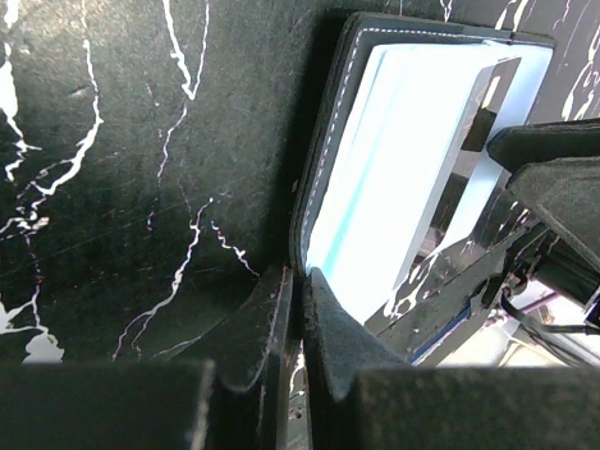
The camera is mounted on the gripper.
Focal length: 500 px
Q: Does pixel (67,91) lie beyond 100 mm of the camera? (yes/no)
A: No.
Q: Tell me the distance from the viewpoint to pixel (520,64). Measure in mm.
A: 188 mm.
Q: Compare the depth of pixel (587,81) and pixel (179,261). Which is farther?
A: Pixel (587,81).
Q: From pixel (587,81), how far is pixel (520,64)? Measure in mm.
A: 148 mm.
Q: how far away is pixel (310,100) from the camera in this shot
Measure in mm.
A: 119 mm.
